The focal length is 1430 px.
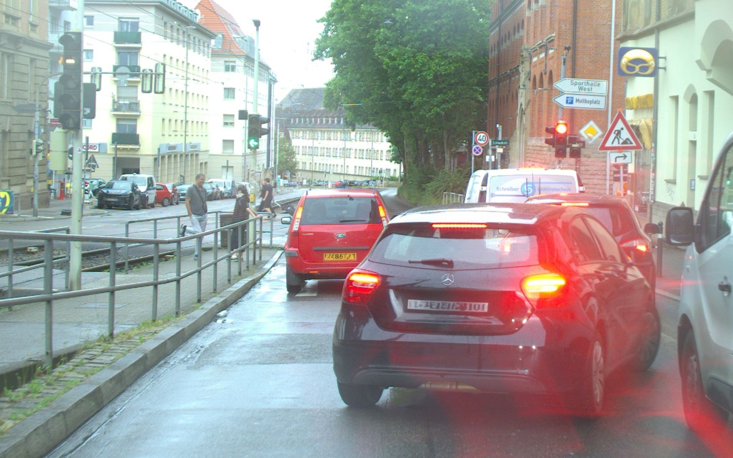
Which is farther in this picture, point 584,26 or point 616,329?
point 584,26

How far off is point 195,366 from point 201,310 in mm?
4678

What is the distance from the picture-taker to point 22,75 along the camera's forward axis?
62976 millimetres

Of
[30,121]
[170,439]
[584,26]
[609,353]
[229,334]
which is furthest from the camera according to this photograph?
[30,121]

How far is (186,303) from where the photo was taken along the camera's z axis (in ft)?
60.2

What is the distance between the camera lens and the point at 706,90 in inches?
1206

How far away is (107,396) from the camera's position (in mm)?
9617

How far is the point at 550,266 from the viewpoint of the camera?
29.5 ft

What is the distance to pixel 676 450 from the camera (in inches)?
335

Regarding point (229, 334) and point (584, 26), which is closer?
point (229, 334)

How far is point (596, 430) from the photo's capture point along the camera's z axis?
906 cm

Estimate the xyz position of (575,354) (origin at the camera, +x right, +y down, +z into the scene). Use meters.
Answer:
(1.29, 0.77, 8.88)

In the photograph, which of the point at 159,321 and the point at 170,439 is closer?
the point at 170,439

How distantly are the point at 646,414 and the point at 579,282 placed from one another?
4.41 feet

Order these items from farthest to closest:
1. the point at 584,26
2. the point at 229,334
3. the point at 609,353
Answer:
the point at 584,26
the point at 229,334
the point at 609,353

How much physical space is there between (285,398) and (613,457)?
2907 millimetres

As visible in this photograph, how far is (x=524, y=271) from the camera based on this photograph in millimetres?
8981

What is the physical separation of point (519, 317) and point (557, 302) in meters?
0.26

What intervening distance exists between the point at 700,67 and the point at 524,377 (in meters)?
23.2

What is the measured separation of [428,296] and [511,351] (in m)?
0.66

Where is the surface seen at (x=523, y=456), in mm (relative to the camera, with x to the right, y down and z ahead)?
(918, 1321, 8365)

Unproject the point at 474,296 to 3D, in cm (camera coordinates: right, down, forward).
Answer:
(68, 42, 905)

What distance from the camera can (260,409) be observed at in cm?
992
